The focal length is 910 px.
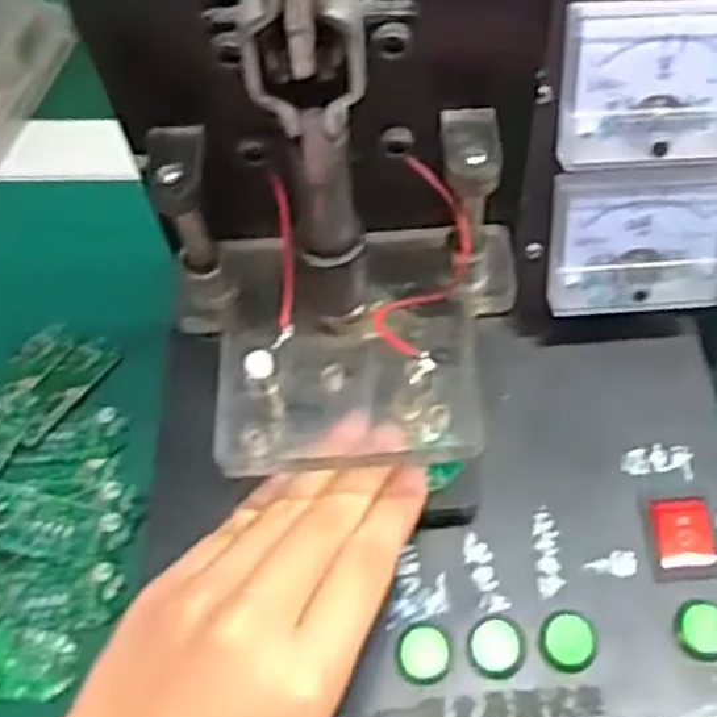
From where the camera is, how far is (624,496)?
34.2 cm

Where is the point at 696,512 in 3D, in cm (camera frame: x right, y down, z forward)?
(12.1, 5.2, 33.2)

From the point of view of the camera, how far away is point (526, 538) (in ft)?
1.112

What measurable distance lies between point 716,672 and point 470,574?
0.085 meters

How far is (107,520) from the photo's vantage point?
0.399 metres

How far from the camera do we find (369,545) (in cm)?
29.6

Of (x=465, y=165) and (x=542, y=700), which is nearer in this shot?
(x=465, y=165)

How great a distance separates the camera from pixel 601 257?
1.098 feet

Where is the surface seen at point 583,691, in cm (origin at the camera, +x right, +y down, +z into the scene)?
(7.4, 10.4, 31.6)

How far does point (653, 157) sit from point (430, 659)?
0.182 meters

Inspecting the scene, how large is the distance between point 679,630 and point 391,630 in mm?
96

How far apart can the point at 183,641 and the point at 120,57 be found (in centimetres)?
16.1

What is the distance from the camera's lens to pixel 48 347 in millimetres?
441

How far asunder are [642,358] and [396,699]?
6.04 inches

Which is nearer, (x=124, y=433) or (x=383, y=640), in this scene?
(x=383, y=640)

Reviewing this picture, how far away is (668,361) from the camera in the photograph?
36.3cm

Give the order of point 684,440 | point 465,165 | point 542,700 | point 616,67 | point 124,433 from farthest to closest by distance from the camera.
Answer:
point 124,433, point 684,440, point 542,700, point 616,67, point 465,165

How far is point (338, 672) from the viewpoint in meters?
0.277

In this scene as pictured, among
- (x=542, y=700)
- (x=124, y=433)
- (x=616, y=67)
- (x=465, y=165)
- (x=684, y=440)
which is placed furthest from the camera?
(x=124, y=433)

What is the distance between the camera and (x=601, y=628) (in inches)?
12.75

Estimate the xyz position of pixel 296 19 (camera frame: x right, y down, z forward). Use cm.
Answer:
(-1.3, -7.1, 18.0)

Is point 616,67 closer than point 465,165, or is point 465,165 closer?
point 465,165

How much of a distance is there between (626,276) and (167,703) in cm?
20.2
